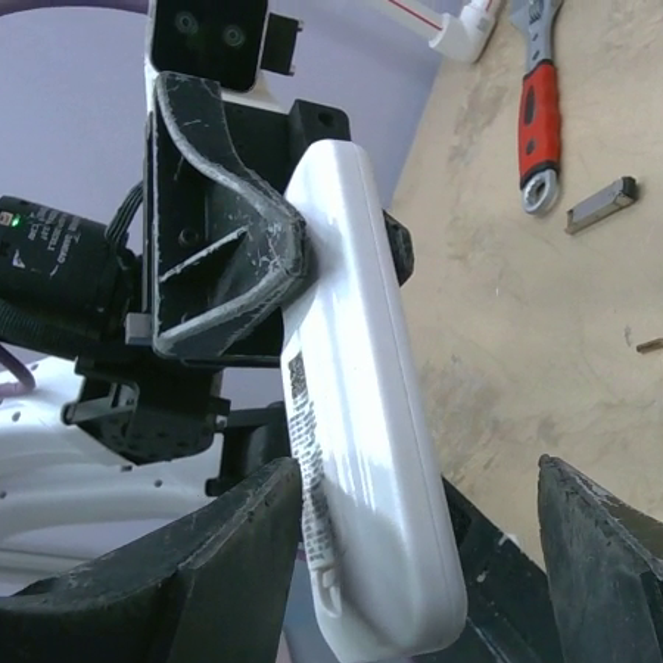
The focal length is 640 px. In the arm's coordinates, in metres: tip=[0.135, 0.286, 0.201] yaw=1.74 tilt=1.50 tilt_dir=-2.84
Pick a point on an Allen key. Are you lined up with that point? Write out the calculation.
Allen key: pixel (653, 345)
Where the gripper would land, going straight down: (416, 475)
Gap right in the image ≈ -0.053 m (measured in the arm's xy plane; from this camera angle, the point appears right of the landing spot)
Gap up in the image ≈ 0.135 m
Image right, in the arm's axes = (cos(yaw), sin(yaw)) = (cos(1.74), sin(1.74)) = (-0.168, 0.986)
Image up, in the arm's axes = (-sin(yaw), cos(yaw)) = (-0.986, -0.168)
Move = gap right × image right + gap up × image up = -0.053 × (-0.168, 0.986) + 0.135 × (-0.986, -0.168) = (-0.124, -0.075) m
Goal = tip + move = (0.135, 0.286) + (-0.124, -0.075) = (0.011, 0.211) m
Distance to move = √((-0.124)² + (-0.075)²) = 0.145 m
Lined up (within 0.02 m)? 0.145 ≥ 0.02, so no
